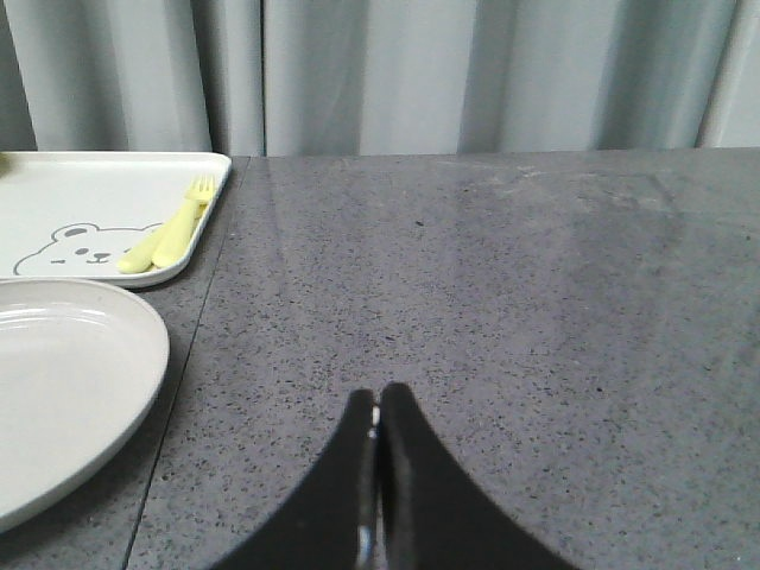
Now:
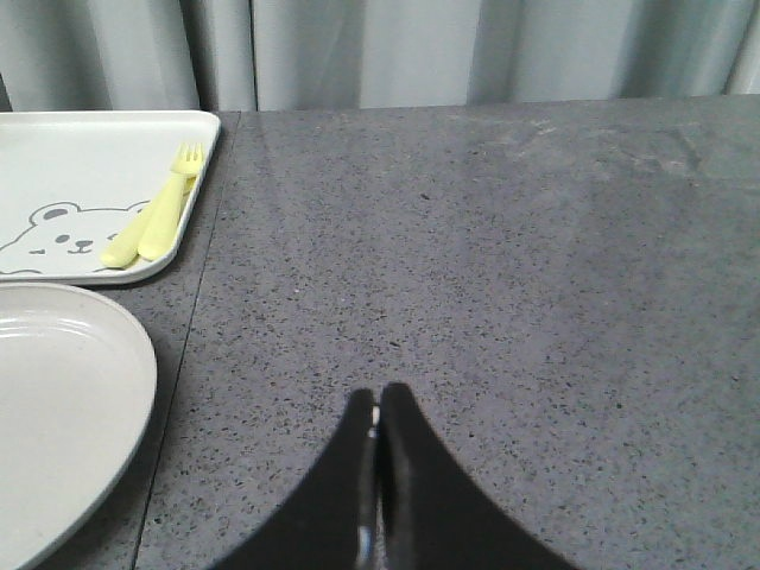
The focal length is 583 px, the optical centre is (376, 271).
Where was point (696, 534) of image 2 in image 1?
[672, 493]
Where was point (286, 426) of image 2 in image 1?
[287, 403]
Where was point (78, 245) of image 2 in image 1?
[96, 256]
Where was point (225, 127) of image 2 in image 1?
[235, 168]
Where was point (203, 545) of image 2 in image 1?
[207, 498]
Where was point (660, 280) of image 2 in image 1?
[637, 291]
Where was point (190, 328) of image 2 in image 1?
[199, 324]
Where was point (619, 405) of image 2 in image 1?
[599, 389]
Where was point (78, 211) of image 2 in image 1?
[97, 230]
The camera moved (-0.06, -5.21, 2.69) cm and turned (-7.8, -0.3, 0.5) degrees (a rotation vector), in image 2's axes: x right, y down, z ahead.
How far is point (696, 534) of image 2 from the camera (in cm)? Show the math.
In image 1: (672, 493)
Lens distortion: small
With the camera's turn undone = (672, 493) rotated by (7.8, 0.3, -0.5) degrees = (665, 404)
Shift in y = 404 - 534 = -130 px
Pixels from centre = 404 - 271 = 133 px
Depth = (focal length × move down - pixels from centre × move ahead) / shift = (583 × (-5.21) - 133 × 2.69) / (-130) = (-3037.43 - 357.77) / (-130) = -3395.2 / (-130) = 26.1 cm
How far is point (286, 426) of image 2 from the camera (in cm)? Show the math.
In image 1: (287, 403)
Lens distortion: small
With the camera's turn undone = (287, 403) rotated by (7.8, 0.3, -0.5) degrees = (293, 322)
Shift in y = 322 - 426 = -104 px
Pixels from centre = 322 - 271 = 51 px
Depth = (focal length × move down - pixels from centre × move ahead) / shift = (583 × (-5.21) - 51 × 2.69) / (-104) = (-3037.43 - 137.19) / (-104) = -3174.62 / (-104) = 30.5 cm
